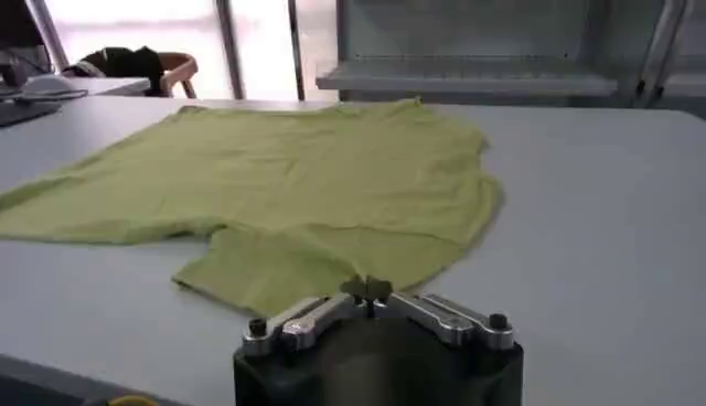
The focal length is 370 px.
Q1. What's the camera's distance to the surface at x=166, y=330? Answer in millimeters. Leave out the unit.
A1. 220

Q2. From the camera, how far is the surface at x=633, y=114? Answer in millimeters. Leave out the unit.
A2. 560

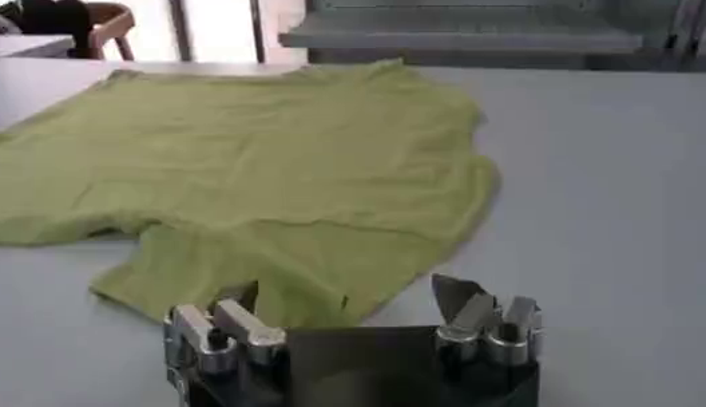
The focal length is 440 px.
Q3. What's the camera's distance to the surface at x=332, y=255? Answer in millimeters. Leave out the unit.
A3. 272

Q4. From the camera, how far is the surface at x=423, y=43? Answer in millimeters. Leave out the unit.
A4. 1142

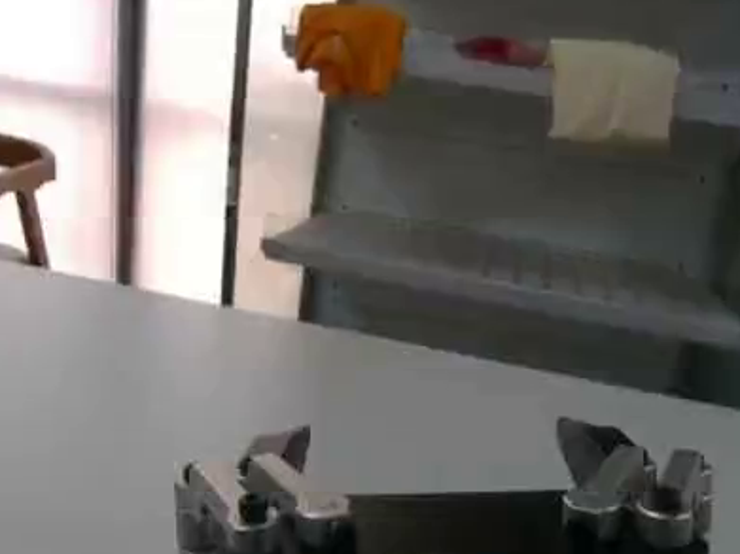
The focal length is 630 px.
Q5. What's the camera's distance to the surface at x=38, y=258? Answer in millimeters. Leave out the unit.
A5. 1733

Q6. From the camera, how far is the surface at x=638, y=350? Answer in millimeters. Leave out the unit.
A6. 1391

